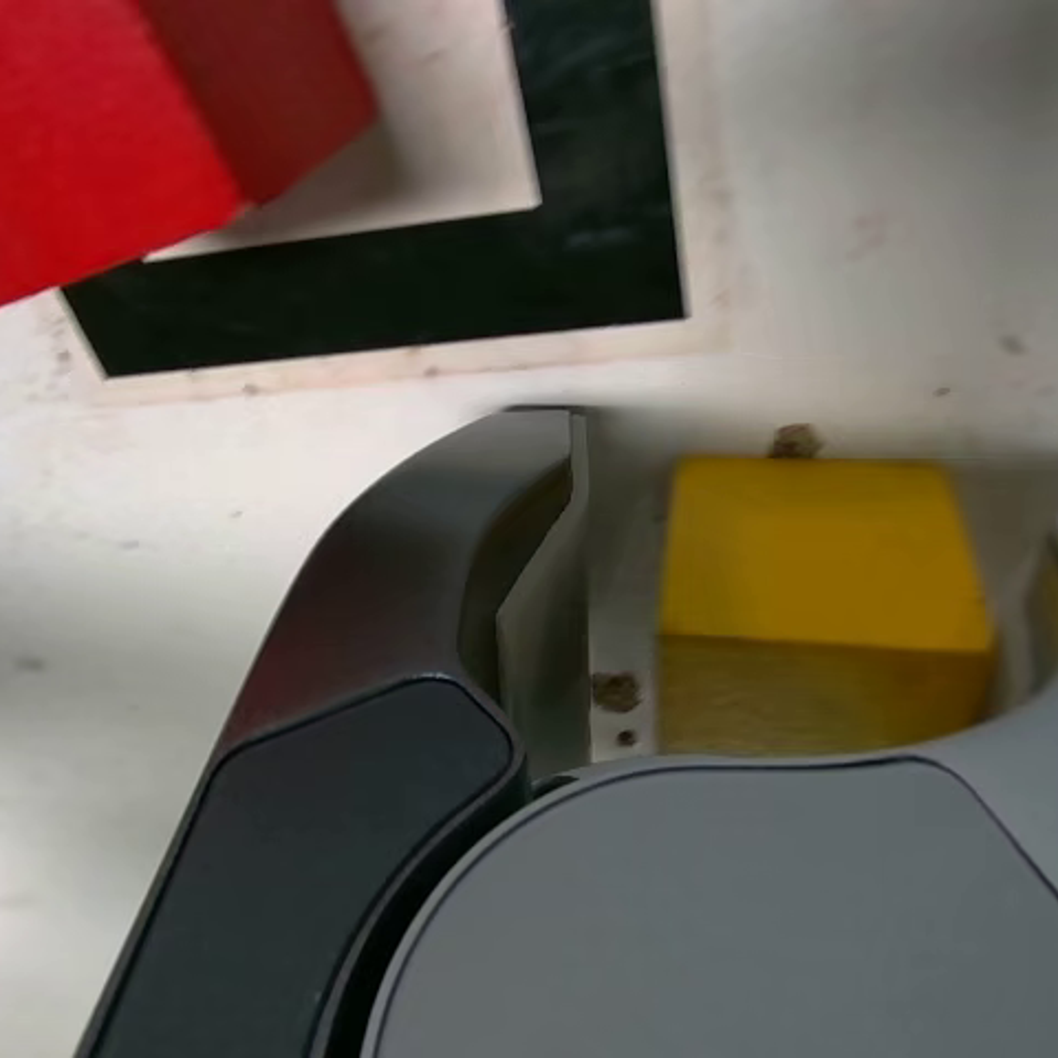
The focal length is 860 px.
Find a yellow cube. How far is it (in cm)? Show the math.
Position in the image: (823, 618)
Endpoints: (662, 607), (984, 607)
Apparent size = 984 − 662 = 322 px
Actual size ≈ 3.9 cm
Depth = focal length × actual size ÷ apparent size = 860 × 3.9 ÷ 322 = 10.4 cm
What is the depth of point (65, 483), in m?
0.161
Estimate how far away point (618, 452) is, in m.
0.137
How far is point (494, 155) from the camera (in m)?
0.112
